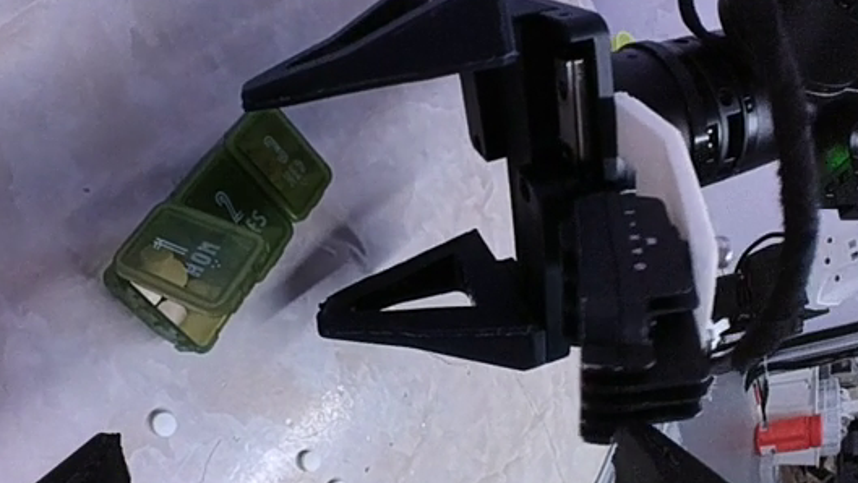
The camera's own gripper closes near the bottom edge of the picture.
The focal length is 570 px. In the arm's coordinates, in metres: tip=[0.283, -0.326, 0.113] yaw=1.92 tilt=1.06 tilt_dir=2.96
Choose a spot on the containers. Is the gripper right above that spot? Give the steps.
Containers: at (218, 232)
Going straight down, the gripper lands at: (157, 438)
Gap right in the image ≈ -0.003 m
Gap up in the image ≈ 0.060 m
Image right, in the arm's axes = (cos(yaw), sin(yaw)) = (cos(1.92), sin(1.92)) = (-0.342, 0.940)
Image up, in the arm's axes = (-sin(yaw), cos(yaw)) = (-0.940, -0.342)
Move = gap right · image right + gap up · image up = -0.003 · (-0.342, 0.940) + 0.060 · (-0.940, -0.342) = (-0.055, -0.023) m
Target = tip + move = (0.283, -0.326) + (-0.055, -0.023) = (0.228, -0.349) m
Length of the move = √((-0.055)² + (-0.023)²) = 0.060 m
Lined up (within 0.02 m)? 0.060 ≥ 0.02, so no
